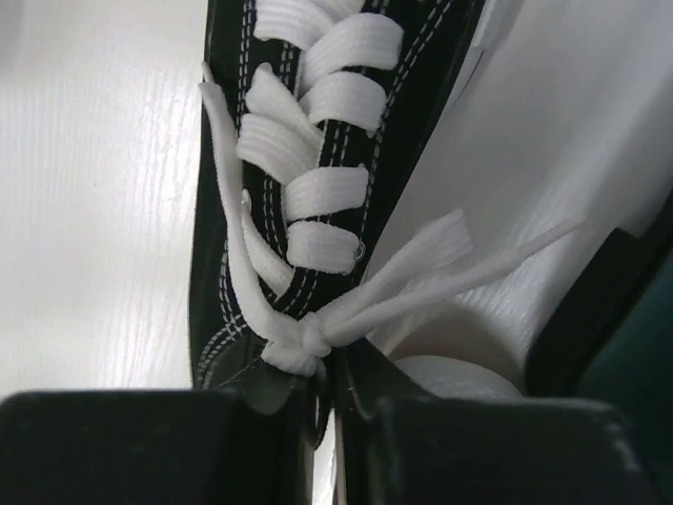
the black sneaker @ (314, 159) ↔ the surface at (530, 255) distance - 3.5 in.
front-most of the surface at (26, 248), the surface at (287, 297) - The surface at (287, 297).
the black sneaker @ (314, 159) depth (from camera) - 4.4 in.
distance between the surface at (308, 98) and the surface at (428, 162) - 2.3 in.
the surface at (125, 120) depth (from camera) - 7.2 in.
